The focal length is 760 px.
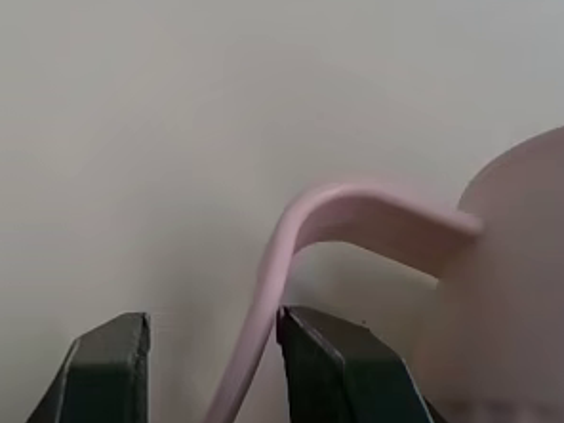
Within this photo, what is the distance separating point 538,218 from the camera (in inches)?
3.89

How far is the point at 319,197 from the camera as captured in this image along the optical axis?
0.335 feet

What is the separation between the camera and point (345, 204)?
10.5 cm

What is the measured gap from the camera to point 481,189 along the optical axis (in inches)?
4.32

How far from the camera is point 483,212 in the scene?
0.107 meters

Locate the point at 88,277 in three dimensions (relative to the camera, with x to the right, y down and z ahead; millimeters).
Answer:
(-34, 11, 129)

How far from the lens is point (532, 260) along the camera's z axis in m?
0.096

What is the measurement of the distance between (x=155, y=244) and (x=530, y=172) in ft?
0.213

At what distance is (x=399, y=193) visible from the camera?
4.14 inches

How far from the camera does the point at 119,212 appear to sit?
5.37 inches

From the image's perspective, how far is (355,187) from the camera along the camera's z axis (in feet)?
0.340

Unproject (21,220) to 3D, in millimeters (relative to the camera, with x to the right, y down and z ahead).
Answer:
(-46, 1, 129)

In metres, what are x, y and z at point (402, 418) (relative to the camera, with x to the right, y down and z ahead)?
(0.011, 0.019, 0.069)
